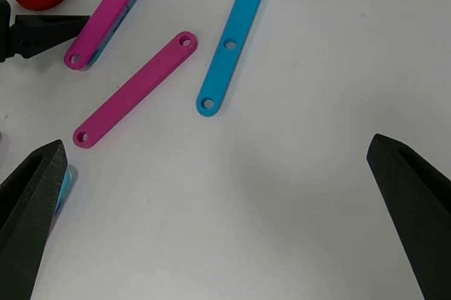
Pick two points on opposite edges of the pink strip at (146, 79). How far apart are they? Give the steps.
True span ≈ 12.9 cm
Endpoints: (76, 144), (194, 35)
Span in pixels = √((194 − 76)² + (144 − 35)²) = 161 px
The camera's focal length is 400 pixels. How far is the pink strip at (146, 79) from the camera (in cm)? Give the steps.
Distance = focal length × true span / span in pixels = 400 × 12.9 / 161 = 32.0 cm
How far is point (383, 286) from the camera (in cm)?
25.5
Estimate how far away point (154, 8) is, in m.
0.334
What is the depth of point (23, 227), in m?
0.092
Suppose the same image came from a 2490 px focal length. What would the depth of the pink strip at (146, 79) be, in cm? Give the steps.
Distance = focal length × true span / span in pixels = 2490 × 12.9 / 161 = 199.5 cm
